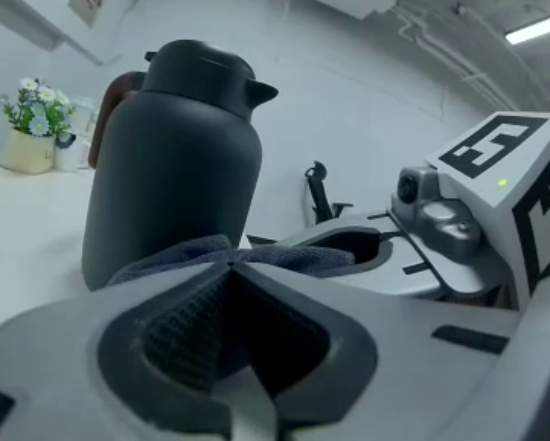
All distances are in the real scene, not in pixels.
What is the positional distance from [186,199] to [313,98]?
265.1 cm

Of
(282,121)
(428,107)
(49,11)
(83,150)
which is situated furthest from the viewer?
(428,107)

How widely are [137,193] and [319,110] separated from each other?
267.1cm

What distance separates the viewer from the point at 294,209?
8.911 ft

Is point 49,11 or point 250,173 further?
point 49,11

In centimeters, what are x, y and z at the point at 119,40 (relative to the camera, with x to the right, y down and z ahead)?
(-158.9, -180.5, 154.4)

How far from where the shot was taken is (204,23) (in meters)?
1.766

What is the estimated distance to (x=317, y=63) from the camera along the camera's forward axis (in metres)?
2.258

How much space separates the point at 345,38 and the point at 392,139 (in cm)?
141.1

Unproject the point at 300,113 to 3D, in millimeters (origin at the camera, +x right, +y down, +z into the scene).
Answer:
(321, -1154, 2385)

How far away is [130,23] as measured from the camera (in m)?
1.516

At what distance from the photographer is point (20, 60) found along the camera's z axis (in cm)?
69.3

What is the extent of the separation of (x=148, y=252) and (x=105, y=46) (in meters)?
2.633

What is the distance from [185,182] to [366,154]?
117.43 inches

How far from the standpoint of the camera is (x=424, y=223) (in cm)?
13.1

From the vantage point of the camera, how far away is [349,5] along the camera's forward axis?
73.17 inches

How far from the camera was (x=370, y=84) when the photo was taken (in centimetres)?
252.0

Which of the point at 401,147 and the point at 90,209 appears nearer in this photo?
the point at 90,209

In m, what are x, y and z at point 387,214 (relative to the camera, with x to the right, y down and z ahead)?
(0.081, -0.002, 0.167)

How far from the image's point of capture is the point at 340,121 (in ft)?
8.344

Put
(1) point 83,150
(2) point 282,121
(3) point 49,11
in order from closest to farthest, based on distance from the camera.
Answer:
(1) point 83,150 < (3) point 49,11 < (2) point 282,121

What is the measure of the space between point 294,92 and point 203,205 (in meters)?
2.567
